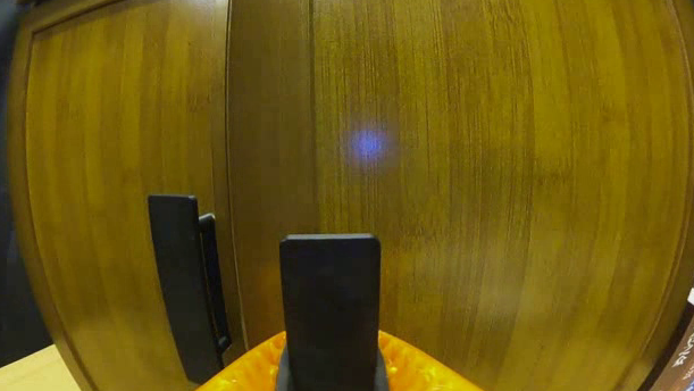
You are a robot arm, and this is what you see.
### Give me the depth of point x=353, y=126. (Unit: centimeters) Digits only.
15.9

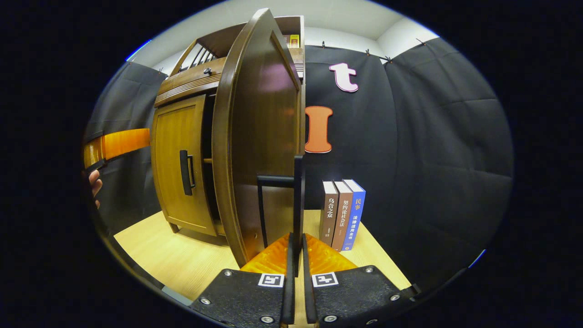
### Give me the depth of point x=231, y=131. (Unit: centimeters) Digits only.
9.1

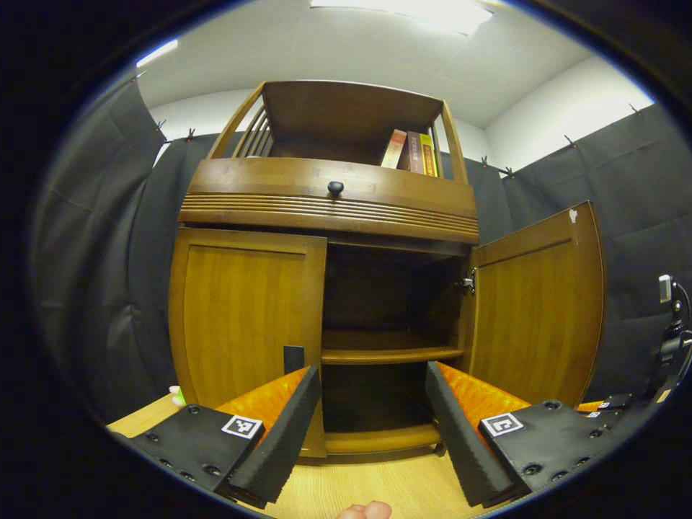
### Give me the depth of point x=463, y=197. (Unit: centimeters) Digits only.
40.0

